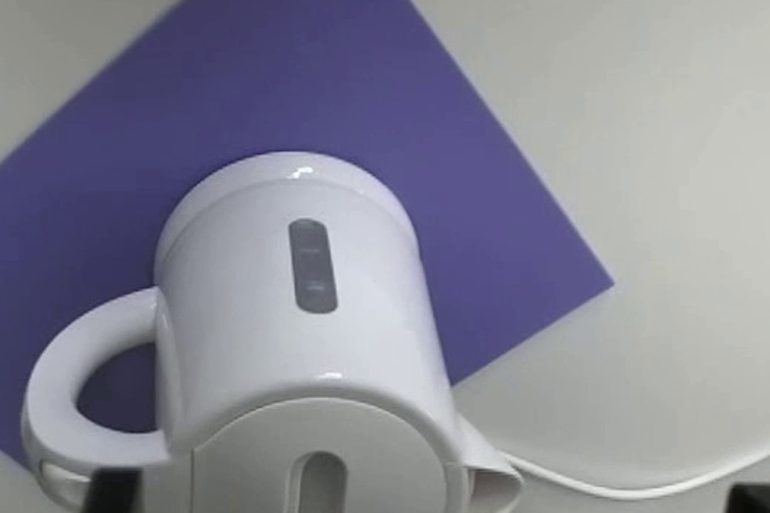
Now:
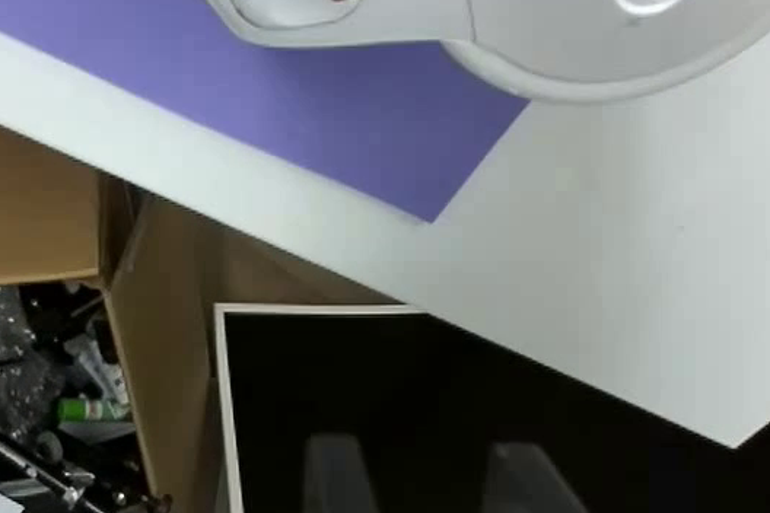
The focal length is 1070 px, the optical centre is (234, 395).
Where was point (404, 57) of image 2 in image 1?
hidden
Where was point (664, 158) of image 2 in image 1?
out of view
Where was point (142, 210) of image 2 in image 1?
out of view
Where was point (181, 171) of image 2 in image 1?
out of view
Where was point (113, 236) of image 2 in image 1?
out of view
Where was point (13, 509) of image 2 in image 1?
out of view
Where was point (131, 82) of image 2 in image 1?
out of view
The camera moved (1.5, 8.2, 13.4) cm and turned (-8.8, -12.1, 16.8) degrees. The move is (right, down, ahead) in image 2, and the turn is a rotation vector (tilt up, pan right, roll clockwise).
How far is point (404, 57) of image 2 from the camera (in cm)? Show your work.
Match in image 1: hidden, so can't triangulate
Depth ≈ 48.3 cm
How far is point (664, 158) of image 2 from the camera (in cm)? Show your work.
Match in image 1: out of view, so can't triangulate
Depth ≈ 53.3 cm
